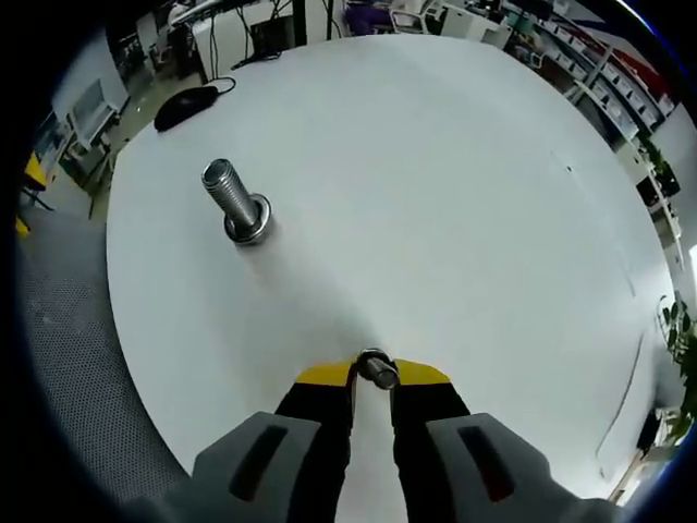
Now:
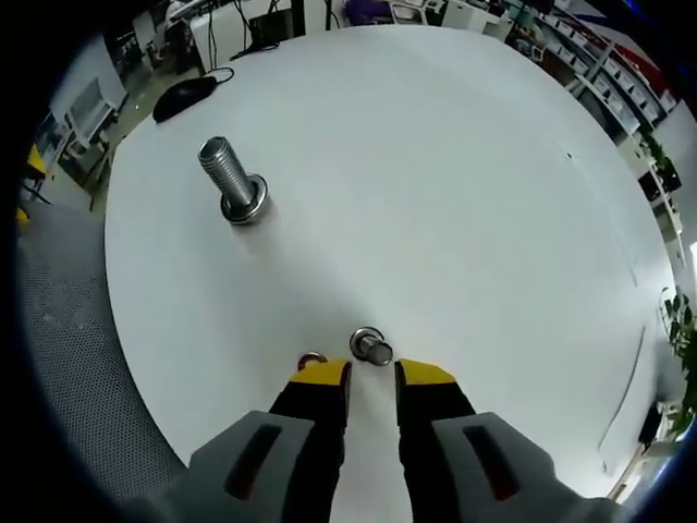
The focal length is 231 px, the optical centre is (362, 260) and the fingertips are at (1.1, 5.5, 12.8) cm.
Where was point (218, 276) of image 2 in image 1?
[222, 294]
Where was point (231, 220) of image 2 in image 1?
[235, 240]
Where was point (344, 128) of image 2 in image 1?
[346, 143]
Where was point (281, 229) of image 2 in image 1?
[284, 247]
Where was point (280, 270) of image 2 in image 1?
[284, 289]
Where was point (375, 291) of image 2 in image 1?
[376, 307]
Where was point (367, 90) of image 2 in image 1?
[369, 104]
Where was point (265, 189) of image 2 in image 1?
[268, 209]
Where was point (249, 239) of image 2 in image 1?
[254, 258]
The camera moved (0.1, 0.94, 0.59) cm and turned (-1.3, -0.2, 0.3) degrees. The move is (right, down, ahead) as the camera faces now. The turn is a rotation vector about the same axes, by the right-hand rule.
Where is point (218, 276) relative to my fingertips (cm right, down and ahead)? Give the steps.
Match in image 1: (222, 294)
Lens distortion: too large to triangulate
Depth by eye ≈ 13.6 cm
Right of the camera ≈ -9.9 cm
Down from the camera ≈ 1.1 cm
From the fingertips = (right, down, depth) - fingertips = (-9.9, 1.1, 13.6) - (1.1, 5.5, 12.8) = (-11.0, -4.4, 0.8) cm
Between the fingers? no
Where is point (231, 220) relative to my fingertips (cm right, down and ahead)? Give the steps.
Match in image 1: (235, 240)
Lens distortion: too large to triangulate
Depth by eye ≈ 13.4 cm
Right of the camera ≈ -8.7 cm
Down from the camera ≈ -2.7 cm
From the fingertips = (right, down, depth) - fingertips = (-8.7, -2.7, 13.4) - (1.1, 5.5, 12.8) = (-9.8, -8.2, 0.6) cm
Between the fingers? no
